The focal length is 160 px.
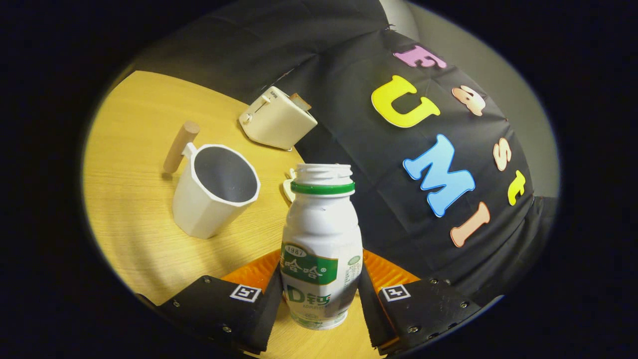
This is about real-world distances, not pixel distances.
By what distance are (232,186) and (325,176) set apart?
0.133 metres

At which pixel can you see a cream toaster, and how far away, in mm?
[276,119], 407 mm

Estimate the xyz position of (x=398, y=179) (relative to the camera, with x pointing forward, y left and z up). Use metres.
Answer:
(0.687, -0.337, 0.035)

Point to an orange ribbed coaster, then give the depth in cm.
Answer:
(384, 271), 9.4 cm

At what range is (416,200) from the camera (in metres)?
0.662

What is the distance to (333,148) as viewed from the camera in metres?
0.779

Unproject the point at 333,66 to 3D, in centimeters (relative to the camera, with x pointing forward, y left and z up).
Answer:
(78.8, -6.6, 89.3)

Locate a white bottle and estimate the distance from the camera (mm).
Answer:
(321, 249), 84 mm

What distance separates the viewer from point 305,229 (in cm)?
8.8

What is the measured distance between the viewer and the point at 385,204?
2.312 feet

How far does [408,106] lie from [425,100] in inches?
4.93

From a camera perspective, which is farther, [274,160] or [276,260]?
[274,160]

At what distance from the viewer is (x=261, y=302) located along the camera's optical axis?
0.060 m

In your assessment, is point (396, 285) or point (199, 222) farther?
point (199, 222)

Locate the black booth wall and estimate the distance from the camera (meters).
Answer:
[349, 99], 0.758 meters

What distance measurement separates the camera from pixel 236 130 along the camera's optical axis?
0.455 metres

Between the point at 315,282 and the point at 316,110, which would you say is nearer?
the point at 315,282

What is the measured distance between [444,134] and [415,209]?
17.93 inches

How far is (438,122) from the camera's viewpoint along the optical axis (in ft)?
2.015

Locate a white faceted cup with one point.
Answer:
[214, 192]

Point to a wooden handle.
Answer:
(181, 146)

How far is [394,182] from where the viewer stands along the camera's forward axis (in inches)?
27.26

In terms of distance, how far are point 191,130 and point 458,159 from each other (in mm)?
932
